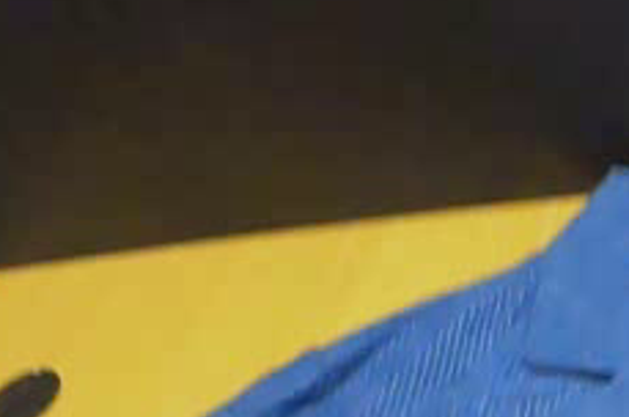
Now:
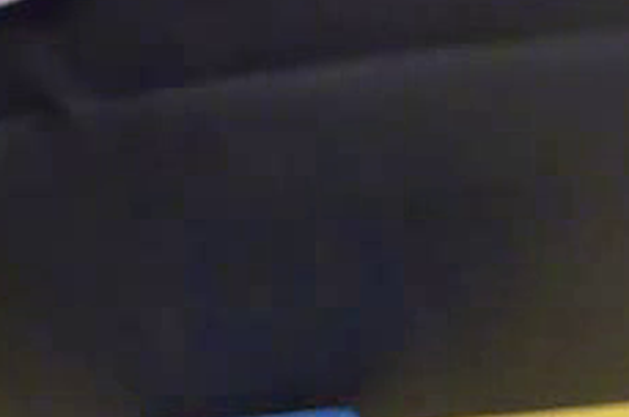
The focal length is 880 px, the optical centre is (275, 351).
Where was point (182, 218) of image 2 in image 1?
out of view
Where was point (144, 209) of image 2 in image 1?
out of view
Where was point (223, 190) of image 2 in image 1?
out of view
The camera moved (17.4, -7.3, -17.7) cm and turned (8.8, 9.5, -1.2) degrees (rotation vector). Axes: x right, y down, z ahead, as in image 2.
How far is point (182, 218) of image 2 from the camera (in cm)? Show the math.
In image 1: out of view, so can't triangulate
Depth by eye ≈ 43.8 cm
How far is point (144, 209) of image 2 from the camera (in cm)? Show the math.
In image 1: out of view, so can't triangulate
Depth by eye ≈ 43.9 cm
